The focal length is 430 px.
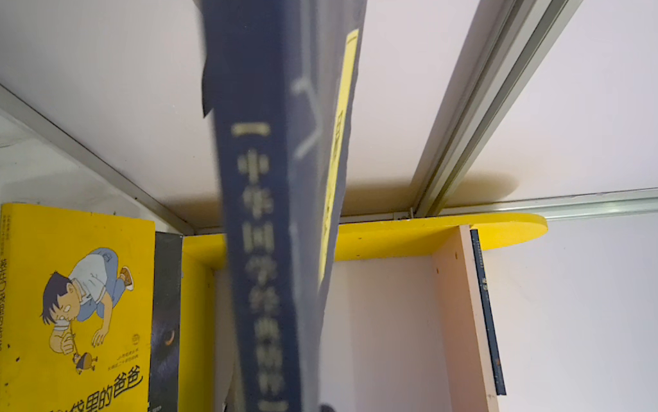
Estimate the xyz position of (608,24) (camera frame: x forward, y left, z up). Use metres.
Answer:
(0.331, -0.203, 0.125)

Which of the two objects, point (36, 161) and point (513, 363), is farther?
point (513, 363)

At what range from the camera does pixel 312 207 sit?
0.168 ft

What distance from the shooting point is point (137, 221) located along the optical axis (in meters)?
0.409

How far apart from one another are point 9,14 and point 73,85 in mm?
84

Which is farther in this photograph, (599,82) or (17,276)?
(599,82)

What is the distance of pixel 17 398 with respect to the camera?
29.0 cm

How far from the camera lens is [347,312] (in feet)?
2.495

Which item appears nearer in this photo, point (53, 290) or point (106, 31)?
point (106, 31)

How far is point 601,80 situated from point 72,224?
477 millimetres

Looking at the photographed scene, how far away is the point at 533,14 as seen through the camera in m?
0.270

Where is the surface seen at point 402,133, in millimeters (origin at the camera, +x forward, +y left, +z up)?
(481, -78, 75)

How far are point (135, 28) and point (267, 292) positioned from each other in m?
0.297

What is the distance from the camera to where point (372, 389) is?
2.396 ft

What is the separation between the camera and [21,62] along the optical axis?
31.3 cm

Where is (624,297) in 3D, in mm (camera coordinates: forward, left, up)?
(752, -473, -137)

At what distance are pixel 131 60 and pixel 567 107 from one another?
413 mm

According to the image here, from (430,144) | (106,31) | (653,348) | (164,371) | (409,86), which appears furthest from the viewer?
(653,348)

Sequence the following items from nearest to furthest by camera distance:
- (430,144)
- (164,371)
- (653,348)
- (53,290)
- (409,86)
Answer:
(53,290), (409,86), (164,371), (430,144), (653,348)

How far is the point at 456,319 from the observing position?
25.32 inches

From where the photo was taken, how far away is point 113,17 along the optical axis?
0.278 metres

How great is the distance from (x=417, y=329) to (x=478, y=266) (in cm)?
22.2

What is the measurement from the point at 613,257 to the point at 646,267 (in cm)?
5.1
